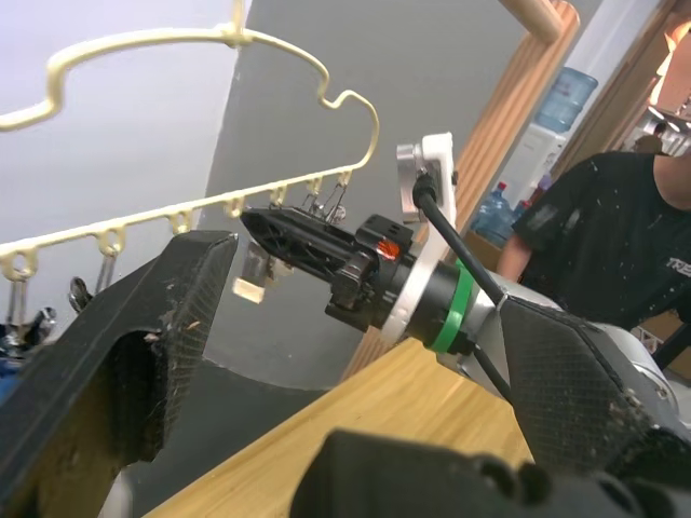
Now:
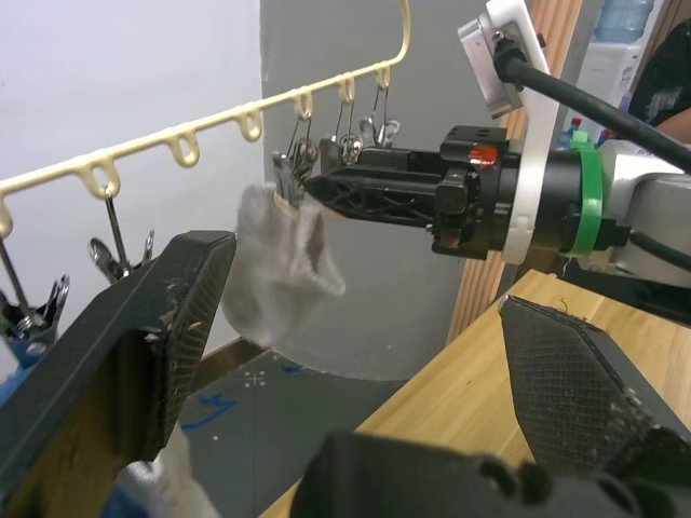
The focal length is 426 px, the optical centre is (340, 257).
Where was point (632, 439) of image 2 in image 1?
on the gripper
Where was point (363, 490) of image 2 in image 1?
on the gripper
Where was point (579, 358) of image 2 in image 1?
on the gripper
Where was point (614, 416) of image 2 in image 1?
on the gripper
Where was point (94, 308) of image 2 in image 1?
on the gripper
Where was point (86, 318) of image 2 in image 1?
on the gripper
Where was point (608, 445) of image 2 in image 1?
on the gripper
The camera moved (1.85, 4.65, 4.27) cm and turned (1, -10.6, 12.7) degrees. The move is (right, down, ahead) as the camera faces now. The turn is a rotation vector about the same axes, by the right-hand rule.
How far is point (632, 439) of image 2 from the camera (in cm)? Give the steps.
In image 1: it moves with the camera, so can't triangulate
Depth ≈ 6.5 cm
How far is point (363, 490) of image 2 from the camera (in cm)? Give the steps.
In image 1: it moves with the camera, so can't triangulate
Depth ≈ 4.9 cm
